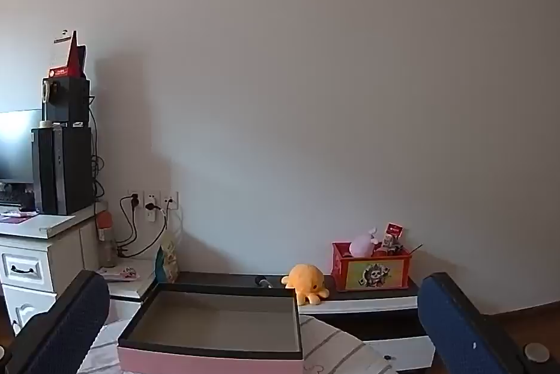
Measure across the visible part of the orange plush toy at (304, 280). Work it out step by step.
Actual span: about 18.8 cm
Edges: (294, 266), (321, 303)
Span in pixels = sqrt((321 - 294)^2 + (303 - 266)^2) = 46 px
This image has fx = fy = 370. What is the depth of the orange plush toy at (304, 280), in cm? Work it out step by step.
Depth = focal length * actual span / span in pixels = 370 * 18.8 / 46 = 151.2 cm
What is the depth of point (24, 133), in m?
1.557
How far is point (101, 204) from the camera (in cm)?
169.9
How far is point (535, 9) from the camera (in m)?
1.611
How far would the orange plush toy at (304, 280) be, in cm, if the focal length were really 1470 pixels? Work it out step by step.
Depth = focal length * actual span / span in pixels = 1470 * 18.8 / 46 = 600.8 cm
